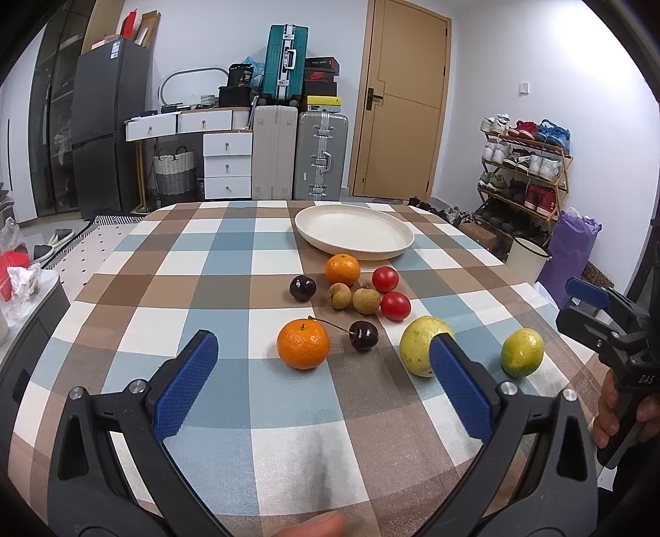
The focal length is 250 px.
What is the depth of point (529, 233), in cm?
121.4
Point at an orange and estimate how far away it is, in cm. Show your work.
Location: (303, 342)
Opposite edges: (276, 344), (330, 344)
Size in the image = 330 − 276 = 54 px
Actual size ≈ 4.1 cm
Distance from the camera = focal length × actual size / size in the image = 250 × 4.1 / 54 = 19.0 cm
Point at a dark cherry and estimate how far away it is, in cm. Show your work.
Location: (303, 288)
Opposite edges: (291, 282), (314, 294)
Size in the image = √((314 − 291)² + (294 − 282)²) = 26 px
Actual size ≈ 2.7 cm
Distance from the camera = focal length × actual size / size in the image = 250 × 2.7 / 26 = 26.0 cm
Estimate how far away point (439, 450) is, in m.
0.127
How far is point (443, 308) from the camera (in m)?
0.276
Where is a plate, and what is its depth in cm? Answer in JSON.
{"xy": [365, 234], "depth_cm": 43.7}
